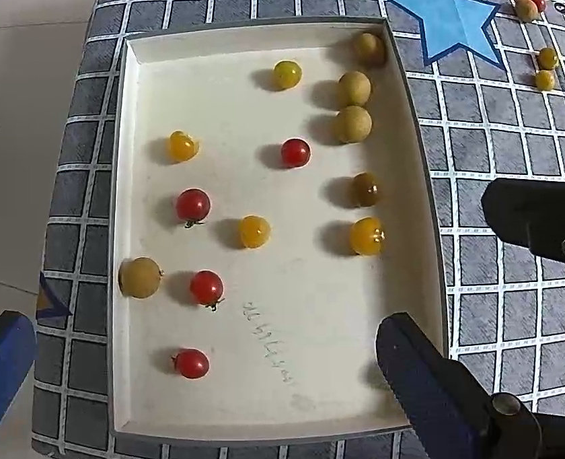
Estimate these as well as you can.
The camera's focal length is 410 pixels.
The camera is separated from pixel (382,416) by 259 mm.
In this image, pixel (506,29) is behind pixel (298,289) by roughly 60 mm.
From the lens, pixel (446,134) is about 309 mm away.
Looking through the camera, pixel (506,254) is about 289 mm away.
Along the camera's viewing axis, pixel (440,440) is 80 mm out.
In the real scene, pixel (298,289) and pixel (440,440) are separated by 198 mm, point to point.
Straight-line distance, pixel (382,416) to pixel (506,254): 150 mm.
